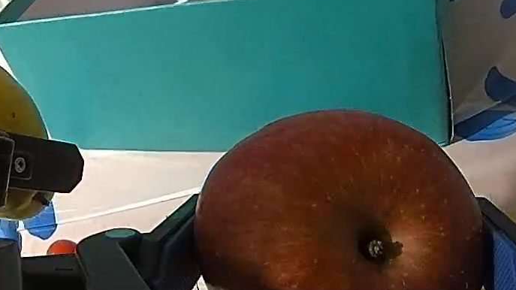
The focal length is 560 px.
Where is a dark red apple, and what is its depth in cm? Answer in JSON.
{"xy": [339, 244], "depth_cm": 9.8}
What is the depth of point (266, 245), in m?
0.098
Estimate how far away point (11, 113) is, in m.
0.180
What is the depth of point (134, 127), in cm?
35.2
